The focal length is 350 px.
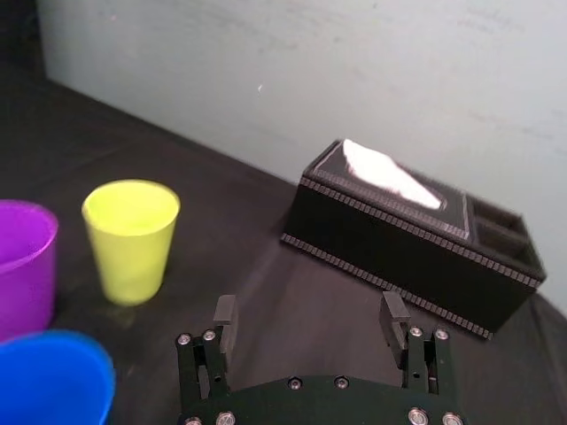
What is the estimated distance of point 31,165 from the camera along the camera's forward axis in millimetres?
393

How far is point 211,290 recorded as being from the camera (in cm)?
31.5

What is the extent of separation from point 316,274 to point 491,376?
18.6cm

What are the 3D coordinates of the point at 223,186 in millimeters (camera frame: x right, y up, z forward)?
(-84, 42, 464)

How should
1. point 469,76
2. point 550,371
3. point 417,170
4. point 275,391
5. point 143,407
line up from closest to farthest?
point 275,391 → point 143,407 → point 550,371 → point 469,76 → point 417,170

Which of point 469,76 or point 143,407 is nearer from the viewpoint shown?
point 143,407

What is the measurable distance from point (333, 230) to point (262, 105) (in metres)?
0.49

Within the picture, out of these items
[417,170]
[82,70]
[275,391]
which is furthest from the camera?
[82,70]

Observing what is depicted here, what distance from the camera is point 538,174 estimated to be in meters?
0.62

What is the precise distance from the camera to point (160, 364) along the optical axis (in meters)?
0.25

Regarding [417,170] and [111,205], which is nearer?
[111,205]

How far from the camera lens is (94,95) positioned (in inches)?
36.64

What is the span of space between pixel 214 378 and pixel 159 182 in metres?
0.34

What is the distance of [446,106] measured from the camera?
0.63m

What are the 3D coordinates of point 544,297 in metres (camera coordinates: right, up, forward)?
(0.333, -0.103, 0.447)

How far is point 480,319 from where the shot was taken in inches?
13.33

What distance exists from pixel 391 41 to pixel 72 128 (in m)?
0.54

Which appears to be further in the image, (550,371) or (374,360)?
(550,371)

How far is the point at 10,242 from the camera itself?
232 mm

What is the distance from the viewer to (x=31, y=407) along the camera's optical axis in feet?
0.57

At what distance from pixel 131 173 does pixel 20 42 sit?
67.5 cm

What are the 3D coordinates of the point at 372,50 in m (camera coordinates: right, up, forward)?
(0.156, 0.305, 0.632)

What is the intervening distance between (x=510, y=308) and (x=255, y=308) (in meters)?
0.24
